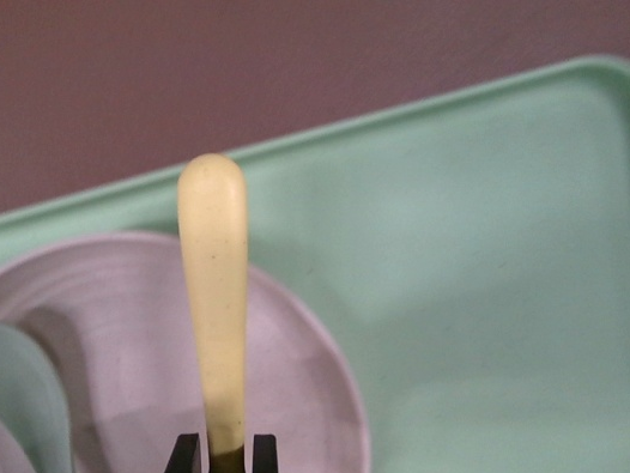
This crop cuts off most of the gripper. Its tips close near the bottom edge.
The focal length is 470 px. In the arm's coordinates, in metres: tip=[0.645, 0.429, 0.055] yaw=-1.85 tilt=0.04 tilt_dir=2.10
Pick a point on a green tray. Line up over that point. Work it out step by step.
Green tray: pixel (454, 230)
Where the gripper would land: (226, 457)
Offset right in the image ~ 0.099 m
Offset up in the image ~ 0.077 m
Image right, in the arm's axes = (cos(yaw), sin(yaw)) = (cos(-1.85), sin(-1.85)) = (-0.276, -0.961)
Image up, in the arm's axes = (-sin(yaw), cos(yaw)) = (0.961, -0.276)
Move = offset right * image right + offset up * image up = 0.099 * (-0.276, -0.961) + 0.077 * (0.961, -0.276) = (0.047, -0.116) m
New position = tip + move = (0.645, 0.429) + (0.047, -0.116) = (0.692, 0.313) m
Distance to move = sqrt(0.047**2 + (-0.116)**2) = 0.125 m
Lined up before moving (within 0.02 m)? 0.125 >= 0.02, so no
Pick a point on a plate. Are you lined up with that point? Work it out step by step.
Plate: pixel (101, 298)
Where the gripper would land: (226, 457)
Offset right in the image ~ -0.058 m
Offset up in the image ~ 0.050 m
Image right, in the arm's axes = (cos(yaw), sin(yaw)) = (cos(-1.85), sin(-1.85)) = (-0.276, -0.961)
Image up, in the arm's axes = (-sin(yaw), cos(yaw)) = (0.961, -0.276)
Move = offset right * image right + offset up * image up = -0.058 * (-0.276, -0.961) + 0.050 * (0.961, -0.276) = (0.064, 0.042) m
New position = tip + move = (0.645, 0.429) + (0.064, 0.042) = (0.709, 0.471) m
Distance to move = sqrt(0.064**2 + 0.042**2) = 0.077 m
Lined up (within 0.02 m)? 0.077 >= 0.02, so no
